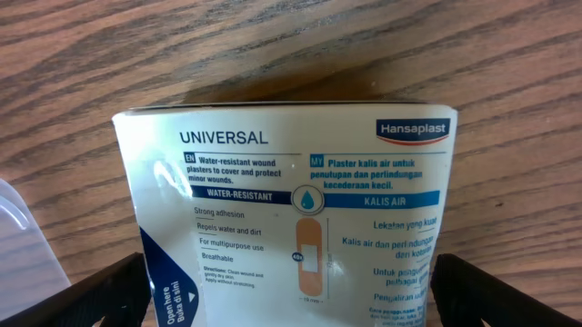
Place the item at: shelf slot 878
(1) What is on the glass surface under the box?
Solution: The surface is wood grain, not glass.
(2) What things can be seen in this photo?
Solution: A box of plasters on a wooden surface, part of a pale translucent object at the left edge, and two dark gripper fingers.
(3) Find the distance between the spot at pixel <523, 278> and the camera.
Solution: 12cm
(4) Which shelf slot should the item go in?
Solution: Shelf slot 878.
(5) Depth reading at the plaster box at <291, 209>?
Solution: 7cm
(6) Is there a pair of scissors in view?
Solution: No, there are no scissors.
